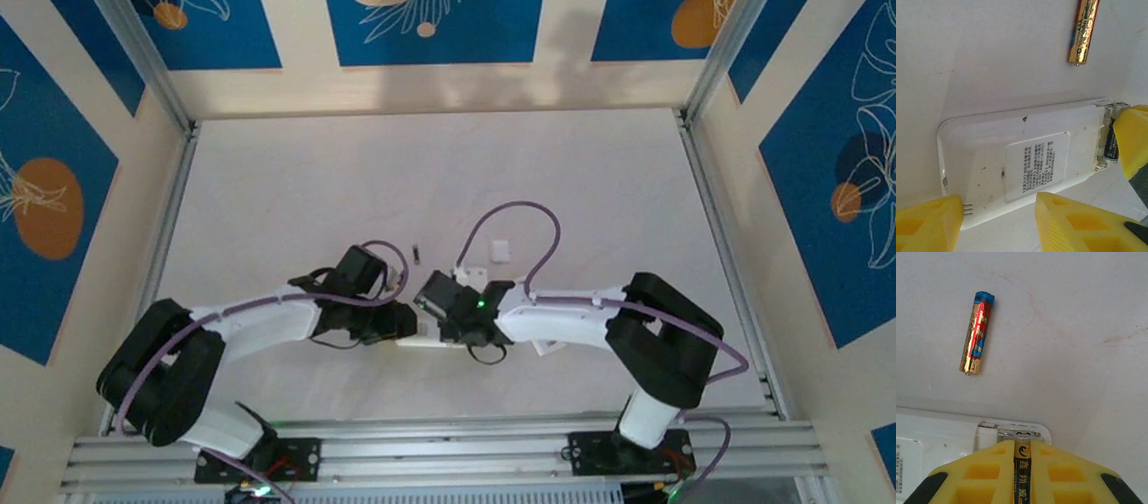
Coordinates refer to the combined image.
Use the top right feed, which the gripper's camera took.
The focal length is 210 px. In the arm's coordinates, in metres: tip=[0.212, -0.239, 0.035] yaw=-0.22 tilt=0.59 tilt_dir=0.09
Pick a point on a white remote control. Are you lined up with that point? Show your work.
White remote control: at (998, 152)
Where the gripper would land: (993, 199)
Gap right in the picture ≈ 0.003 m
Gap up in the picture ≈ 0.023 m
Picture right, in the arm's axes = (cos(yaw), sin(yaw)) = (cos(-0.22), sin(-0.22)) = (0.976, -0.218)
Picture up, in the arm's axes = (-sin(yaw), cos(yaw)) = (0.218, 0.976)
Move = gap right × picture right + gap up × picture up = 0.003 × (0.976, -0.218) + 0.023 × (0.218, 0.976) = (0.008, 0.022) m
New position = tip + move = (0.212, -0.239) + (0.008, 0.022) = (0.220, -0.217) m
Distance to move = √(0.008² + 0.022²) = 0.023 m
Lined up (within 0.02 m)? 0.023 ≥ 0.02, so no
